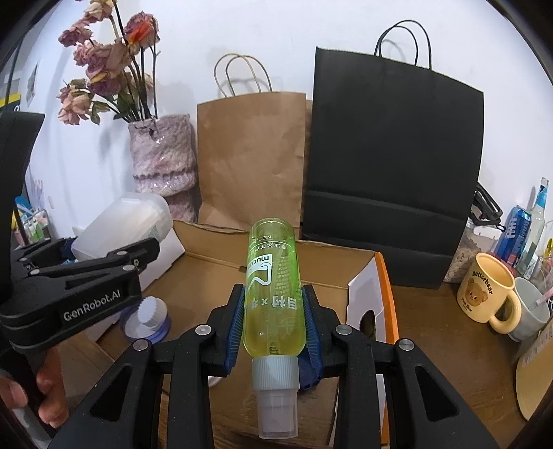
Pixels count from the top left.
Q: How much extra depth does the spot at pixel x=372, y=93 have over the spot at pixel x=313, y=308 (inches)? Leave out the unit.
A: 4.1
Q: i need the depth for the spot at pixel x=282, y=178
[inches] Leave out the unit.
A: 12.4
Q: Which lies at the greater depth: the spot at pixel x=238, y=98 or the spot at pixel x=219, y=340?
A: spot at pixel x=238, y=98
Q: What is the depth value of the spot at pixel x=318, y=294 (inches)? Leave out the unit.
A: 10.8
Q: More than 15 in between the camera and the spot at pixel x=336, y=234? Yes or no?
A: No
Q: Estimate the true distance between the spot at pixel x=372, y=93 and the spot at pixel x=336, y=234. [inches] Leave out the unit.
A: 7.7
